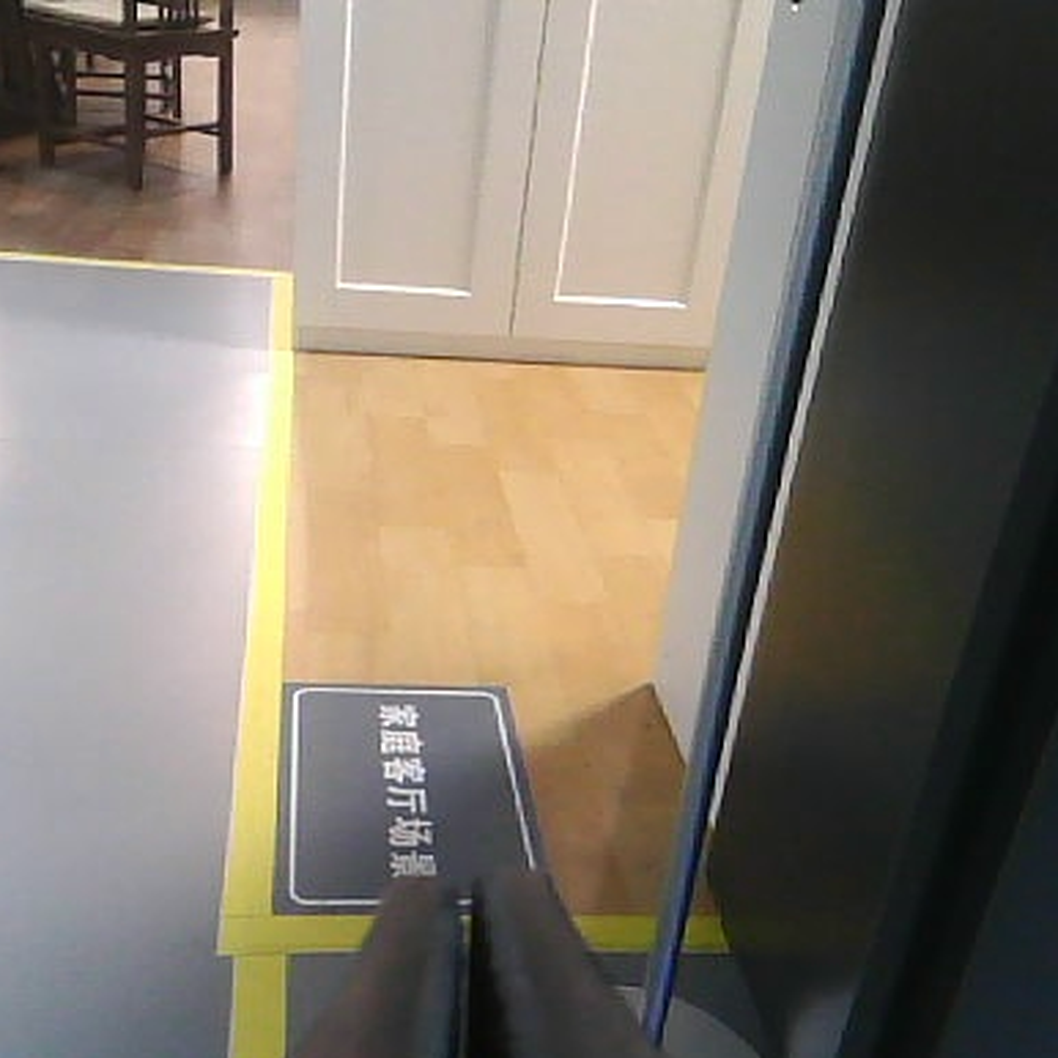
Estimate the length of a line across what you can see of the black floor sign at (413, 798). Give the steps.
Physical size ≈ 30.6 cm
Edges: (280, 798), (530, 798)
Size in pixels = 530 − 280 = 250 px
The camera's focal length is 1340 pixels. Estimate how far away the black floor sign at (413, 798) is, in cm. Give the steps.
Depth = focal length × physical size / size in pixels = 1340 × 30.6 / 250 = 164.0 cm
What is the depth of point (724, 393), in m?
1.637
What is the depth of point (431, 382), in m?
2.967
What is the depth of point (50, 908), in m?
1.460
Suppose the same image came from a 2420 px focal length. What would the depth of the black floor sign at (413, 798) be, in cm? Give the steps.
Depth = focal length × physical size / size in pixels = 2420 × 30.6 / 250 = 296.2 cm
